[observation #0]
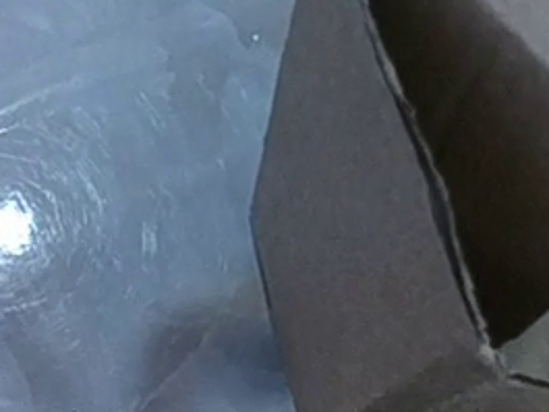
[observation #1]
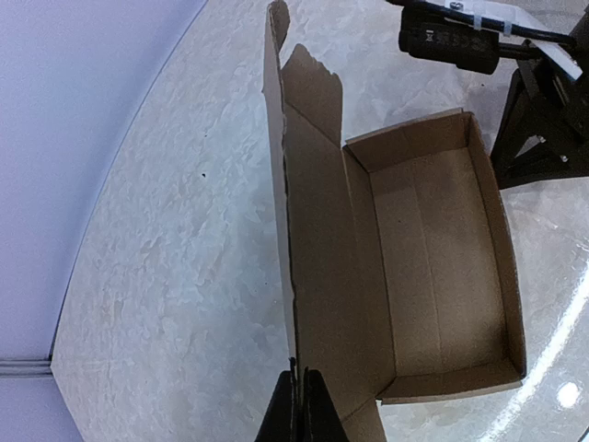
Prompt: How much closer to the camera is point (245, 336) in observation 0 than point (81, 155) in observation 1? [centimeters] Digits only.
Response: 32.3

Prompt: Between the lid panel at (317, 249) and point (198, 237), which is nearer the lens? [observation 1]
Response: lid panel at (317, 249)

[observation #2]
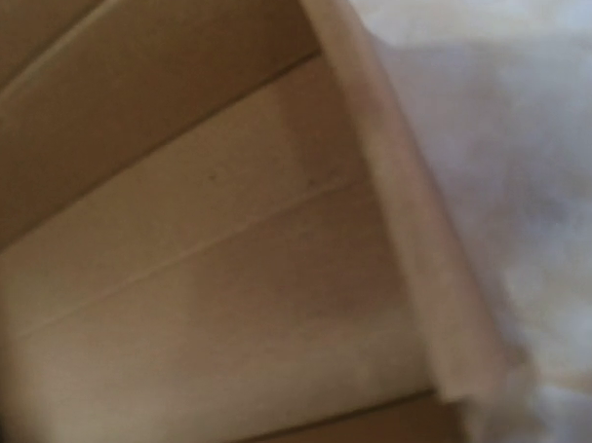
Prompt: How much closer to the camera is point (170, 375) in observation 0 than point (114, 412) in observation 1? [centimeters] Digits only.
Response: 23.8

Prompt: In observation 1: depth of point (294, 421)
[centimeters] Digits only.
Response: 6.8

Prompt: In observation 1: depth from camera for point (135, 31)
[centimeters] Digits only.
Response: 44.9

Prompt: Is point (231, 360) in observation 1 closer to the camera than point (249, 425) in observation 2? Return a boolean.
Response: False

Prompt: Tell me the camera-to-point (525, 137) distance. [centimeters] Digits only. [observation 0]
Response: 6.9

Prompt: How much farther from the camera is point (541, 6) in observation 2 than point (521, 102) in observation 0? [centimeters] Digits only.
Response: 3.6

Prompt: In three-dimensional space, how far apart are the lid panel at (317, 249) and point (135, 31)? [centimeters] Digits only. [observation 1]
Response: 54.2

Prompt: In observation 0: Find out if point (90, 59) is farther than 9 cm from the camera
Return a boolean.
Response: True

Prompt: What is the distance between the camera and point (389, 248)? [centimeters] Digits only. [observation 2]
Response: 10.9

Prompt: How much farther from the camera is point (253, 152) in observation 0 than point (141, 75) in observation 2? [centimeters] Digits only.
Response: 5.0

